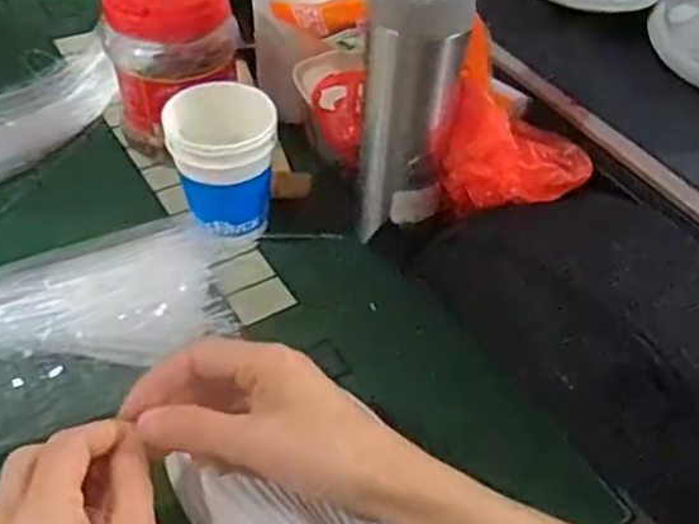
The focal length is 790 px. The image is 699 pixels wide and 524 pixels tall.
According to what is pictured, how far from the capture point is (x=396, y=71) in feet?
1.61

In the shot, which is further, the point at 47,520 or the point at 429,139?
the point at 429,139

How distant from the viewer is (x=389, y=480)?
0.37m

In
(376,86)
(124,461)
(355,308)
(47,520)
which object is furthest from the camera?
(355,308)

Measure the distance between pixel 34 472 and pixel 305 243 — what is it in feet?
0.87

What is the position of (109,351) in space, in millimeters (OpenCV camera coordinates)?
(-141, 52, 504)

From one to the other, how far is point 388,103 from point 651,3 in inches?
9.87

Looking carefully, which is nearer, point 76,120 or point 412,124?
point 412,124

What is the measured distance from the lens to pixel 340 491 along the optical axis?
1.224 feet

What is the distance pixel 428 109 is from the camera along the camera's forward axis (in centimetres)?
50.9

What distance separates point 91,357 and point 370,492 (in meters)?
0.21

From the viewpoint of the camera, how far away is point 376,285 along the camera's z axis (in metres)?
0.56

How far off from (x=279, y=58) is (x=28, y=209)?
0.22 m

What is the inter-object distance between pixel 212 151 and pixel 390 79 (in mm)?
130

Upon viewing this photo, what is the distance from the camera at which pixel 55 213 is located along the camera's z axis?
0.62 m

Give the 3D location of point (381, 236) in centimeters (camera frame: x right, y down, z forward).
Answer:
(2.4, -1.9, 57.2)

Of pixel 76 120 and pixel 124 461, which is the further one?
pixel 76 120

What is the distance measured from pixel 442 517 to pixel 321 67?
0.38 metres

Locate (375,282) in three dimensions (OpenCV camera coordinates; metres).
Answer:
(0.020, 0.014, 0.562)

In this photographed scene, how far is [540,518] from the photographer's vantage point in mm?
358

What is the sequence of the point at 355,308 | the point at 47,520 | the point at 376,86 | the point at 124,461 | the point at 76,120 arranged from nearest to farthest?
1. the point at 47,520
2. the point at 124,461
3. the point at 376,86
4. the point at 355,308
5. the point at 76,120

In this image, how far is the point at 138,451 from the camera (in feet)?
1.27

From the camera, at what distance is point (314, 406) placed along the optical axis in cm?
39.3
